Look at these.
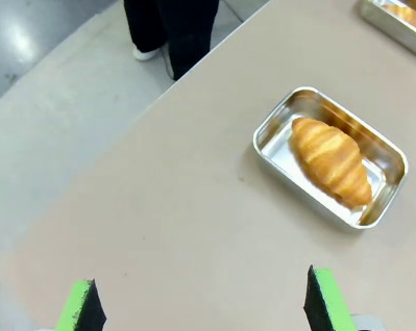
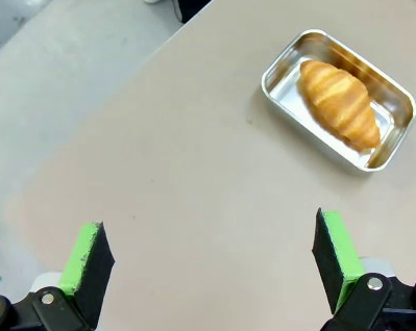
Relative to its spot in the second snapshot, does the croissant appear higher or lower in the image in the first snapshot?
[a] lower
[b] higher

a

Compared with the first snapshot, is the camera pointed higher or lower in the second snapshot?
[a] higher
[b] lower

b

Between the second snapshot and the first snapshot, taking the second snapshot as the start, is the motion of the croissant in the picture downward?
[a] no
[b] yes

b

